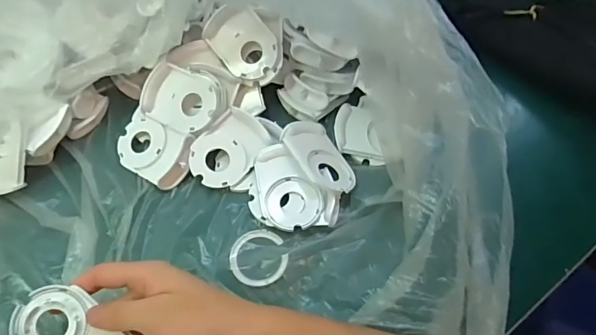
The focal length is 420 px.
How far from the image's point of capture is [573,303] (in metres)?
1.104

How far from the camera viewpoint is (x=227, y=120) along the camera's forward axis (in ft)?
1.391

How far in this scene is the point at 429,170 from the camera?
325mm

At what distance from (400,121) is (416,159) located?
0.116ft

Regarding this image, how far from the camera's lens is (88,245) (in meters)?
0.363

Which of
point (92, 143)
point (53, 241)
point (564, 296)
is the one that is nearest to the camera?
point (53, 241)

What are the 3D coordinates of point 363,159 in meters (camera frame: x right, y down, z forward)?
(0.066, -0.008, 0.429)

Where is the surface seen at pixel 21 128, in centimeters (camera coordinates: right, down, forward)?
(-25.9, -3.6, 39.7)

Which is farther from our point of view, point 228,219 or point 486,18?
point 486,18

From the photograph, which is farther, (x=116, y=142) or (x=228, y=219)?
(x=116, y=142)

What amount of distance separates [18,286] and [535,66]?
55.2 cm

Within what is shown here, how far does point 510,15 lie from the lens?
19.16 inches

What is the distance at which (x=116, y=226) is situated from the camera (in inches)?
14.90

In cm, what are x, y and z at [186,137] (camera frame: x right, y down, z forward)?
(-10.8, -2.9, 41.1)

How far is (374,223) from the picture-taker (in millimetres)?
399

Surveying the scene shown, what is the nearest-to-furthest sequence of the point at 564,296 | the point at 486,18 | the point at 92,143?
the point at 92,143 → the point at 486,18 → the point at 564,296

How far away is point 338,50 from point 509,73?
0.218m

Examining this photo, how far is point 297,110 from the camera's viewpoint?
45.5 cm

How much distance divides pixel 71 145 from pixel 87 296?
0.195 m

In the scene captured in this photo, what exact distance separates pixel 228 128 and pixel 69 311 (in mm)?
208

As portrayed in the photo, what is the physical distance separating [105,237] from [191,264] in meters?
0.085

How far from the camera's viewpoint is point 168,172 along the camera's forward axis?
40.5cm

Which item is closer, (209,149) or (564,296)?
(209,149)
